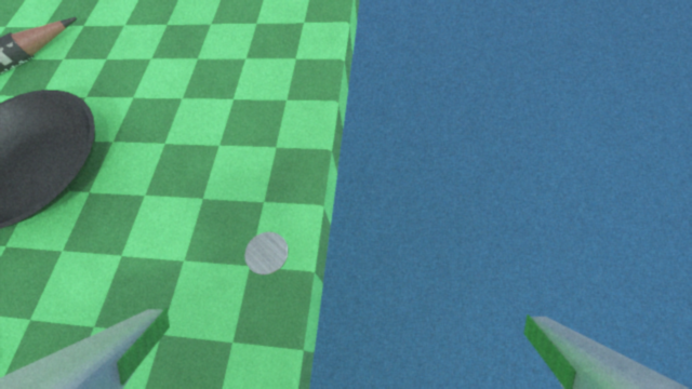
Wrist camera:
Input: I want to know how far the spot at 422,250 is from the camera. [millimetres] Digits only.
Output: 901
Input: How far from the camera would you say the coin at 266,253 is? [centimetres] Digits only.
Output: 17.2
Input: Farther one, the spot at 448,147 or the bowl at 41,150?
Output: spot at 448,147
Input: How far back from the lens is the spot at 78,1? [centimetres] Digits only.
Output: 28.3
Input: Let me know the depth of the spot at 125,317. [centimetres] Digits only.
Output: 16.7
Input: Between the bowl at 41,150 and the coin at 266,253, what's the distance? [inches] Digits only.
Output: 6.3
